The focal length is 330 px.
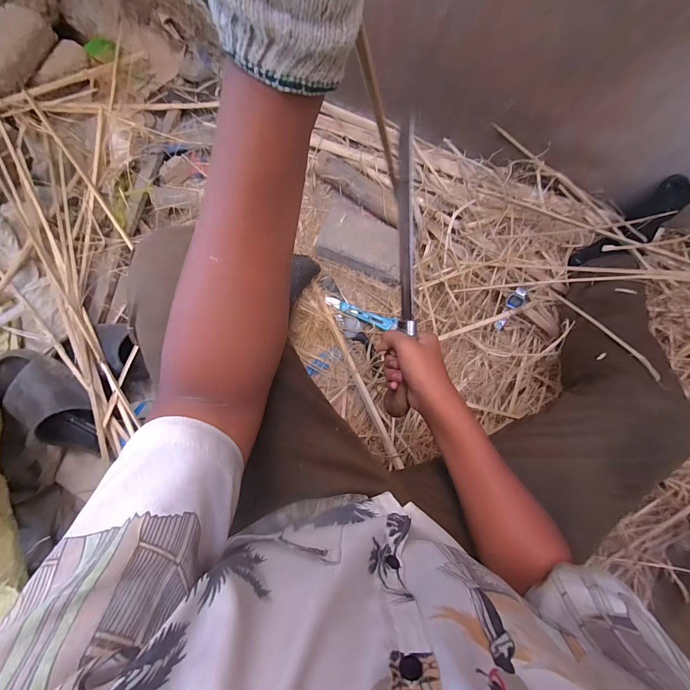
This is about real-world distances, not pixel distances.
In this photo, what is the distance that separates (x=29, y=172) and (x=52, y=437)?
0.576 m

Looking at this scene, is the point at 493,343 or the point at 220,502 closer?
the point at 220,502

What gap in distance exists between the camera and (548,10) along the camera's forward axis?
485 millimetres

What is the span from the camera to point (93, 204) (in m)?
0.725

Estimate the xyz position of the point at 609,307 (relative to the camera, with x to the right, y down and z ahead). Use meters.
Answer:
(0.473, -0.067, 0.596)

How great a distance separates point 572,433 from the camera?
0.428 m

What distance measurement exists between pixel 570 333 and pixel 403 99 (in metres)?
0.585

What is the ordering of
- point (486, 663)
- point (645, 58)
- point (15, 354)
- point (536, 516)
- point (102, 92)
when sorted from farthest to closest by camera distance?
1. point (102, 92)
2. point (15, 354)
3. point (645, 58)
4. point (536, 516)
5. point (486, 663)

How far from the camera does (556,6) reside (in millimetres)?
477

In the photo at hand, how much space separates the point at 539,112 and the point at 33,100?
1.068 m

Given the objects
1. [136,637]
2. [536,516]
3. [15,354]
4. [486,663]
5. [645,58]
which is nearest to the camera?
[136,637]

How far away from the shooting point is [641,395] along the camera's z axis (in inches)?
17.17

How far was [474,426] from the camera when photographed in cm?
37.4

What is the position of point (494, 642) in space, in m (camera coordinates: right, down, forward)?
(0.085, 0.170, 0.190)

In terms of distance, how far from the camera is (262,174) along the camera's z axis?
0.565 ft

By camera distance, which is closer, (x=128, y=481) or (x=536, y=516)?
(x=128, y=481)

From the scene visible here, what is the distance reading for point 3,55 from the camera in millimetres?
707

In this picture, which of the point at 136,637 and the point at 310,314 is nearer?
the point at 136,637

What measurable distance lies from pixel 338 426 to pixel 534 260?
0.639m

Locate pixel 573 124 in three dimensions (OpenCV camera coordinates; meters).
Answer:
(0.425, -0.410, 0.620)

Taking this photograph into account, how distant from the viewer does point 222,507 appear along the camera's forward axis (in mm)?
211

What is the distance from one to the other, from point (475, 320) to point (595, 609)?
550mm

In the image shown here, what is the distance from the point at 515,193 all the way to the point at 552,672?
0.784 metres
